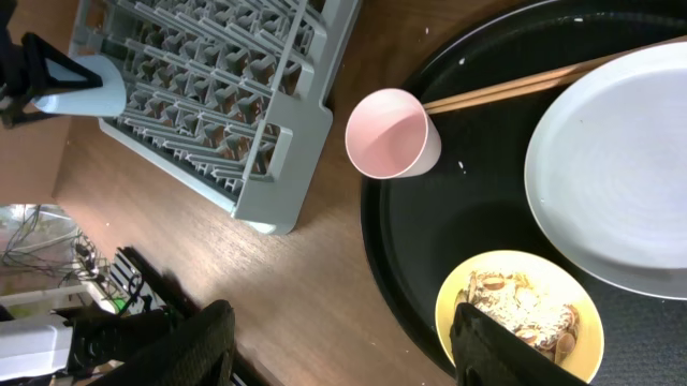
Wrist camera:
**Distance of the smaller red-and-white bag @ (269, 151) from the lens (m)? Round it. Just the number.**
not in this picture

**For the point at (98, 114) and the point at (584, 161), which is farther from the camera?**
point at (98, 114)

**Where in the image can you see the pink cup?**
(392, 133)

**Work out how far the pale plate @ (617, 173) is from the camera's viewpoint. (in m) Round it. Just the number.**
0.28

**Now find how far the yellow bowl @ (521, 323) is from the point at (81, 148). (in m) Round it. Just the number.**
0.89

